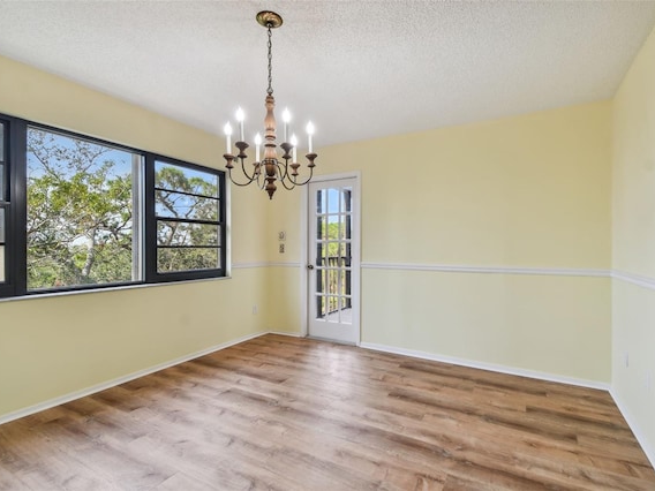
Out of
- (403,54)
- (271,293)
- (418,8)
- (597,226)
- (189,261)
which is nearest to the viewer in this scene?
(418,8)

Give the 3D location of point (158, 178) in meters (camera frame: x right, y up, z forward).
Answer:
(-1.68, 0.67, 3.35)

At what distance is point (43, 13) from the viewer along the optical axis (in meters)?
1.88

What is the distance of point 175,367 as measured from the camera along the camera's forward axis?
11.0 feet

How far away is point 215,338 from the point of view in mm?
3855

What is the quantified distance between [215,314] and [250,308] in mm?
577

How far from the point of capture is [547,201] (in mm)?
3020

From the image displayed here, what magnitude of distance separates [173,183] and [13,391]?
82.5 inches

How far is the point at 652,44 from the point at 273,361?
374 cm

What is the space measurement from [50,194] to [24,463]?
1827 millimetres

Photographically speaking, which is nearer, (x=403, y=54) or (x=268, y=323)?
(x=403, y=54)

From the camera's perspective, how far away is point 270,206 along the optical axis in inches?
182

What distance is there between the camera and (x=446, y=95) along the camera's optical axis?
9.04 feet

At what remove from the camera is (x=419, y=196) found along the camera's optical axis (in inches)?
142

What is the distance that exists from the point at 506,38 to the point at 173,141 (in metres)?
3.00

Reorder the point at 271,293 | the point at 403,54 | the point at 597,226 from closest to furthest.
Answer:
the point at 403,54 → the point at 597,226 → the point at 271,293

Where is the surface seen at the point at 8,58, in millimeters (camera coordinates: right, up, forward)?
(-2169, 1275, 2308)

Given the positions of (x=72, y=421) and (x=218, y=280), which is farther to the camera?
(x=218, y=280)

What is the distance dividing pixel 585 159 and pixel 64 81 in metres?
4.31

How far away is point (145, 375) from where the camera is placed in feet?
10.3

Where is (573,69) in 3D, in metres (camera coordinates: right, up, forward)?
(1.75, 1.25, 2.34)

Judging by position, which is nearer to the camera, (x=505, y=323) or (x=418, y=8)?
(x=418, y=8)

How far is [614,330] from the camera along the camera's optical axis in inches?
107
